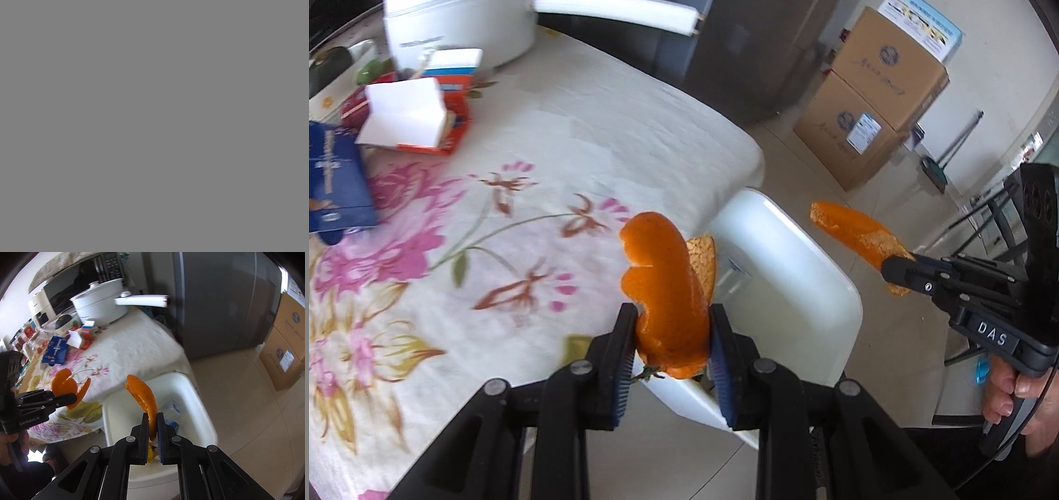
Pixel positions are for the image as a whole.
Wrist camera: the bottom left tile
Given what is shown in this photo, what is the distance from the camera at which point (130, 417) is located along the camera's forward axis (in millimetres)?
392

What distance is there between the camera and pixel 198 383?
55.3 cm

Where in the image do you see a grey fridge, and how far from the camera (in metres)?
[219, 305], 0.340 metres

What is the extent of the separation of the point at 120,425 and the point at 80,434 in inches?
7.45

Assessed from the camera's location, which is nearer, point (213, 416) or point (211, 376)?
point (213, 416)

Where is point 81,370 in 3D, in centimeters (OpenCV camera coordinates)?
(-19.9, -4.5, 27.9)

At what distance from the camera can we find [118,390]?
0.26m

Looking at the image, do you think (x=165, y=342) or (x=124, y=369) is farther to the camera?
(x=165, y=342)

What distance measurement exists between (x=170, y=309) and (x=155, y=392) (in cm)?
41.2

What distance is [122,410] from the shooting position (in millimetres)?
341

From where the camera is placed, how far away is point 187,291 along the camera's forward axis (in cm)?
28.4

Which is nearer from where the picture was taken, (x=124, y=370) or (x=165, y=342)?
(x=124, y=370)

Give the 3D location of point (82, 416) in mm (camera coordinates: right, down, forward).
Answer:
(-198, 83, 276)

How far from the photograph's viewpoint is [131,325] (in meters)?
0.37

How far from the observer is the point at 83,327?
33.0cm

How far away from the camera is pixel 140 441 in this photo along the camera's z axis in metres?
0.08

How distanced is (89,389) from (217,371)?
61.1 cm

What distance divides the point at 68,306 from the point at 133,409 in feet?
2.19

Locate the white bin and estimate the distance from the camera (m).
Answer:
(190,389), 0.265 m
